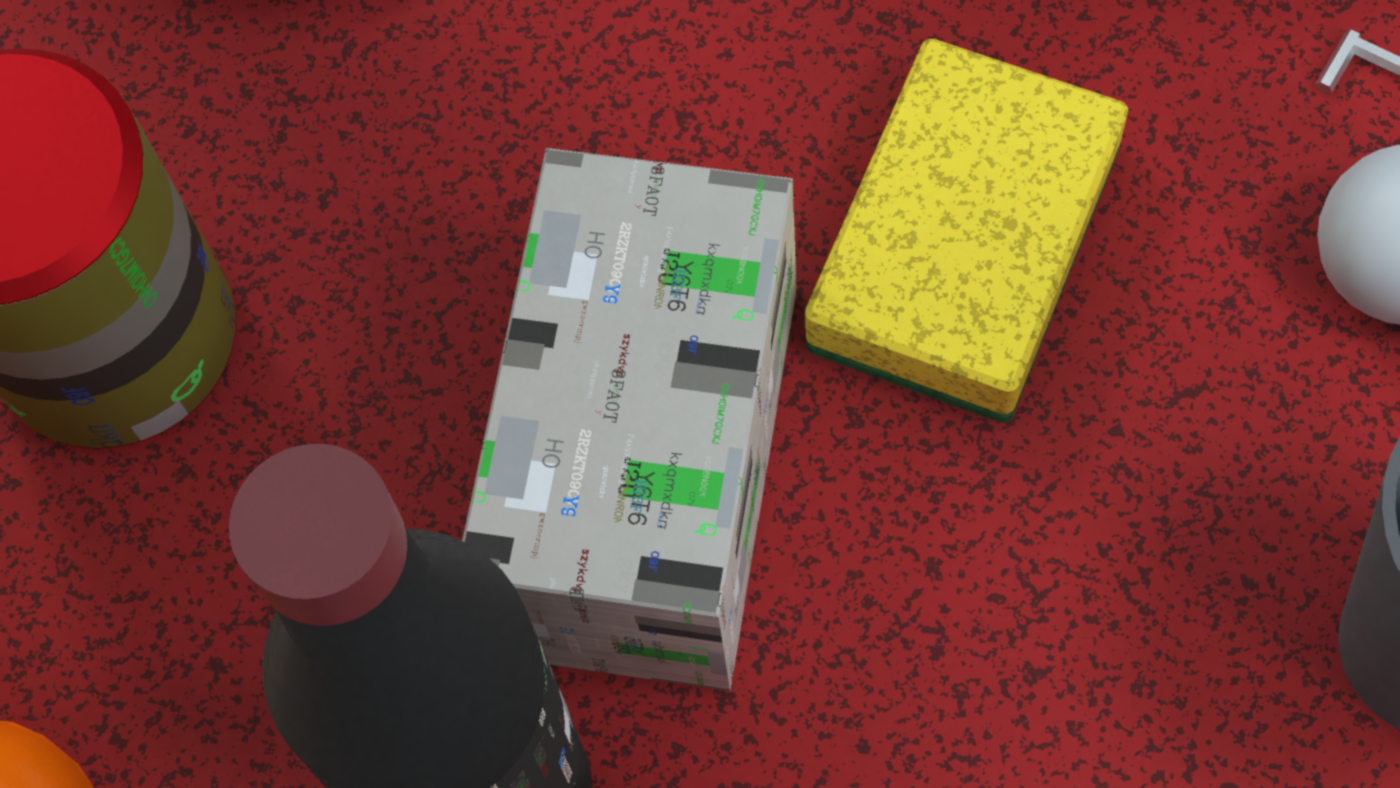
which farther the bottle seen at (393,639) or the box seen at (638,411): The box
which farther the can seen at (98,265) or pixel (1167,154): Pixel (1167,154)
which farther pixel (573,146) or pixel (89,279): Pixel (573,146)
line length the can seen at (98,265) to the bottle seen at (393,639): 183 millimetres
